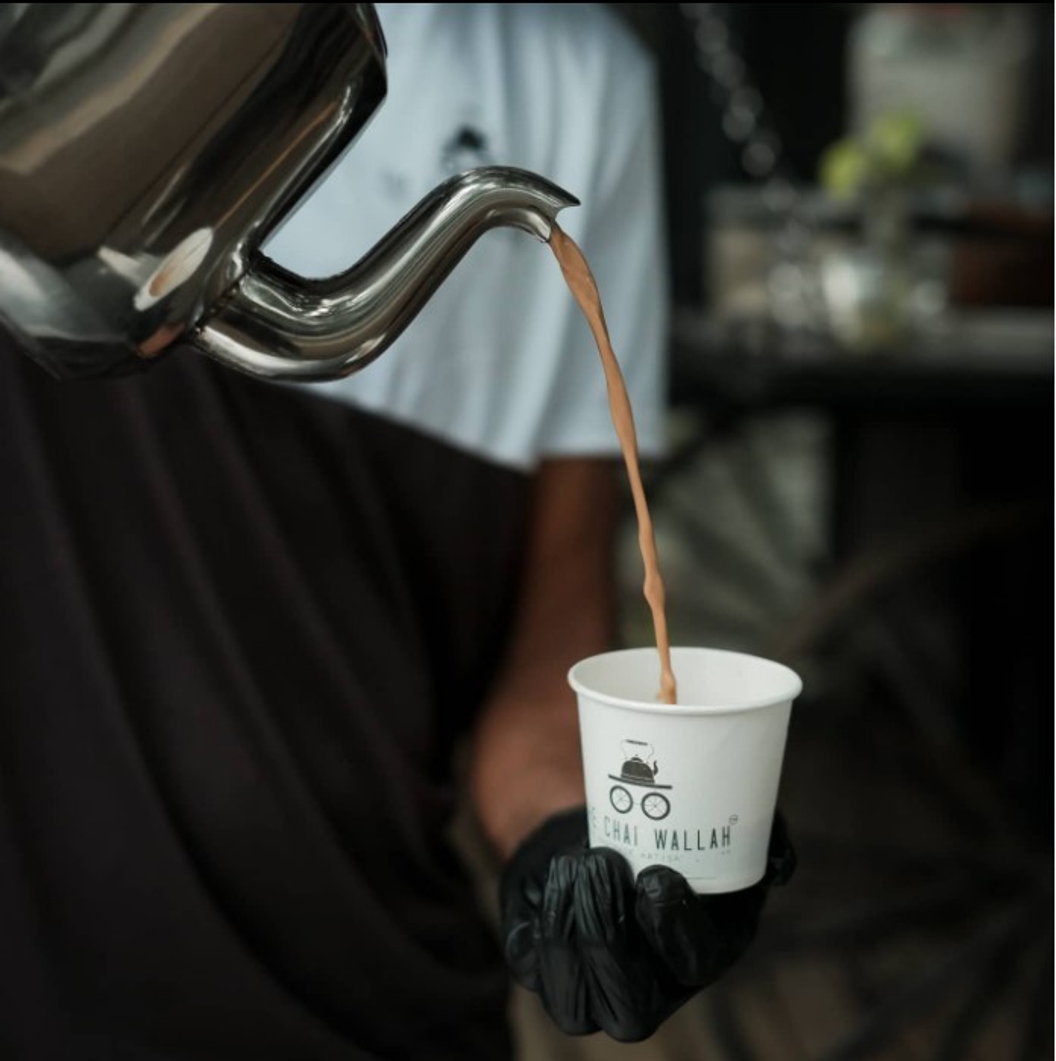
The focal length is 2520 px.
If you measured the longest edge of the stream of tea and of the paper cup rim, which would be greater?

The stream of tea

Confirm or deny: the black nitrile glove is wider than 0.04 metres.

Yep

is the curved gooseneck spout at column 369, row 287 thinner than 0.035 metres across

Yep

Range to the paper cup rim (m)?

0.753 metres

